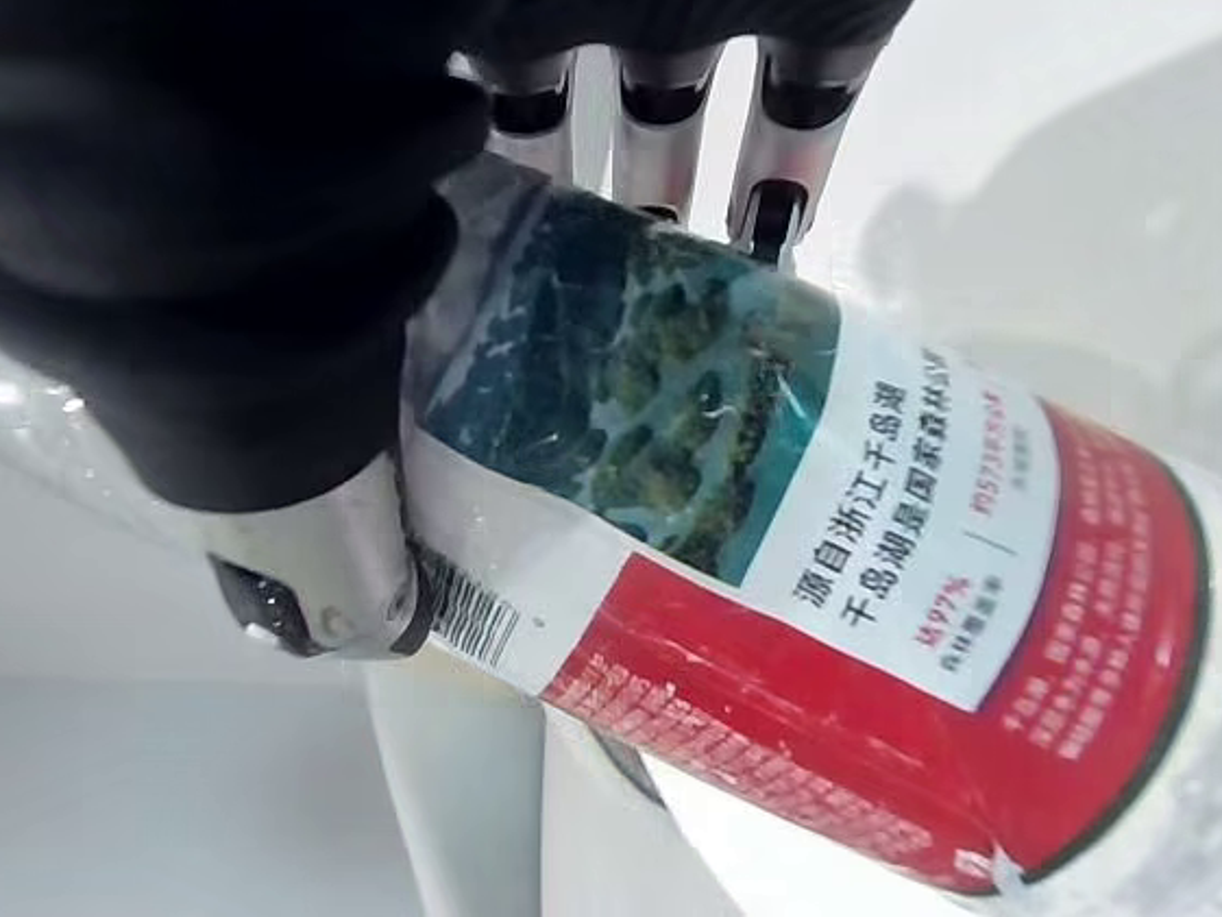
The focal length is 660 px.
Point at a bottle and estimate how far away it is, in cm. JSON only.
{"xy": [743, 526], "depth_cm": 7.2}
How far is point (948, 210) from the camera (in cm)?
18.4
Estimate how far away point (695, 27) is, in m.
0.06
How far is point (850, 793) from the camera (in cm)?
7.6
